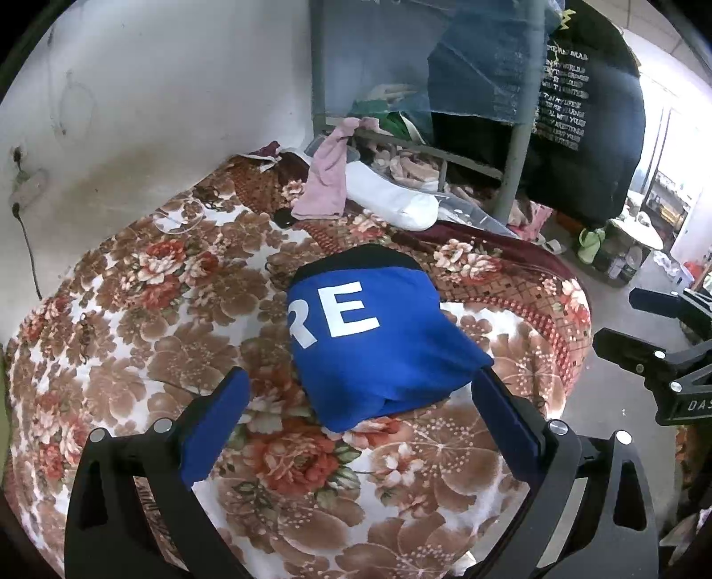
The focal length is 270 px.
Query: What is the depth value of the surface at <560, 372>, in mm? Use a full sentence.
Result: The surface at <560, 372> has a depth from the camera of 401 millimeters.
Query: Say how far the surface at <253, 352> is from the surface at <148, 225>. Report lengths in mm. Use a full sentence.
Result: The surface at <253, 352> and the surface at <148, 225> sit about 658 millimeters from each other.
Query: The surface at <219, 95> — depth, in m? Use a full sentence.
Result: The range from the camera to the surface at <219, 95> is 0.700 meters.
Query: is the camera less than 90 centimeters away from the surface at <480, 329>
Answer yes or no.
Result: yes
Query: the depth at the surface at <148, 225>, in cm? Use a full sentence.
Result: The surface at <148, 225> appears at a camera distance of 71.0 centimeters.
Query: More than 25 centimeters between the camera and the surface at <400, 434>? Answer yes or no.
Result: yes
